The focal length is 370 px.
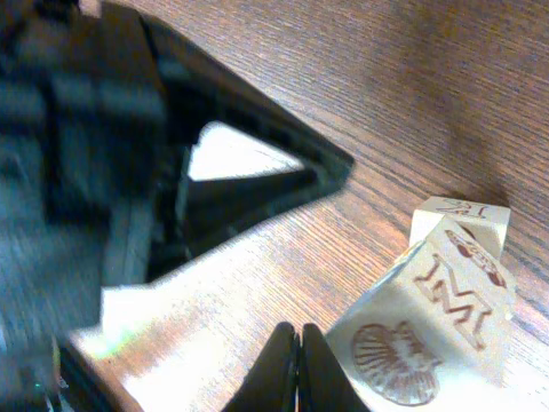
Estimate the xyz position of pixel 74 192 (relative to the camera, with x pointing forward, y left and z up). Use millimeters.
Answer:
(63, 33, 2)

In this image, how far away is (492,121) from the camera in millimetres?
137

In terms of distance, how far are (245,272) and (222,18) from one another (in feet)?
0.476

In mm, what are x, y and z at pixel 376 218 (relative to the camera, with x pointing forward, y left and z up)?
(173, -48, -6)

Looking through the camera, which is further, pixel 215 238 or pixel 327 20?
pixel 327 20

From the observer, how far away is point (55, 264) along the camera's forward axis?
67mm

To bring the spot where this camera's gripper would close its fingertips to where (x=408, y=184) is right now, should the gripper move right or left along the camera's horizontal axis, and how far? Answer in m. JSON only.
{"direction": "right", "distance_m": 0.054}

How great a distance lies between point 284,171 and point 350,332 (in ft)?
0.199

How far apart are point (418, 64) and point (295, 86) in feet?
0.195

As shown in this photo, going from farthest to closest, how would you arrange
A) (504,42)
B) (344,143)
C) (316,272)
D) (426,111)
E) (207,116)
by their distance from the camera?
(316,272), (344,143), (426,111), (504,42), (207,116)

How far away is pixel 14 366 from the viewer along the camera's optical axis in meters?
0.073

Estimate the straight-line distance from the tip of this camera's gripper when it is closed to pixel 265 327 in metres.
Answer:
0.142

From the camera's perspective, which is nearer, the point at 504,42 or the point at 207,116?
the point at 207,116

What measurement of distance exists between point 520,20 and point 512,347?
128 mm

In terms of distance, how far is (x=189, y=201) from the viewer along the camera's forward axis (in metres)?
0.111

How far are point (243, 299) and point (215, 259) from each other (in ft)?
0.102

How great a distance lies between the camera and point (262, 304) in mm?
228

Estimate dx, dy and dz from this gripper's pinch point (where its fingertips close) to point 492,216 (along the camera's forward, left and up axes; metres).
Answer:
(0.029, -0.070, 0.031)

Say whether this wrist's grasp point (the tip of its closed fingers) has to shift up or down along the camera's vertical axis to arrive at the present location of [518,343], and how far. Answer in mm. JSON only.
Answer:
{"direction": "down", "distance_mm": 23}

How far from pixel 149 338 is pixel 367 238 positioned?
8.61 inches

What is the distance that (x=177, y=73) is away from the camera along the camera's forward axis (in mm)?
81

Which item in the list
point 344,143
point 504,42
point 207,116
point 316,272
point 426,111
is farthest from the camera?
point 316,272

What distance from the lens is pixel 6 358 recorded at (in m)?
0.071

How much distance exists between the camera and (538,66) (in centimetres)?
12.5

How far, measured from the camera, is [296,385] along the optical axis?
0.076 metres

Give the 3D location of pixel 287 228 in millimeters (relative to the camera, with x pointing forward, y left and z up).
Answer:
(204, -8, -12)
